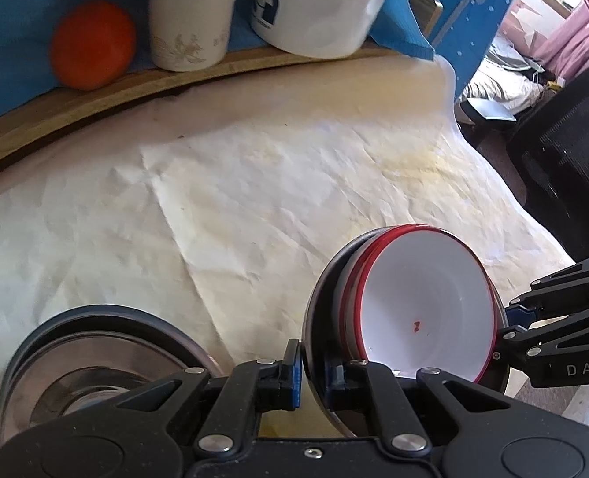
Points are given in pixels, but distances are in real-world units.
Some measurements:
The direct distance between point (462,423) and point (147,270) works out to 208 mm.
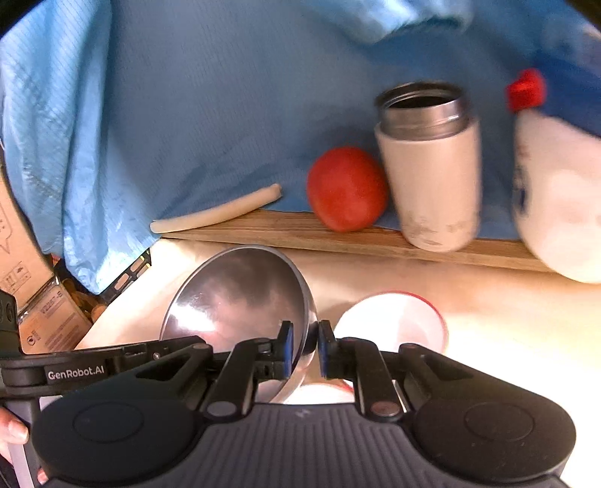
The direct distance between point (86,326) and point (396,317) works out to 490 mm.
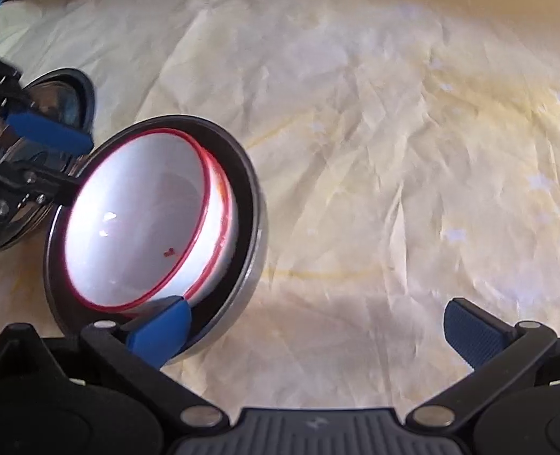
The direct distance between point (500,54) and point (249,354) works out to 236 mm.
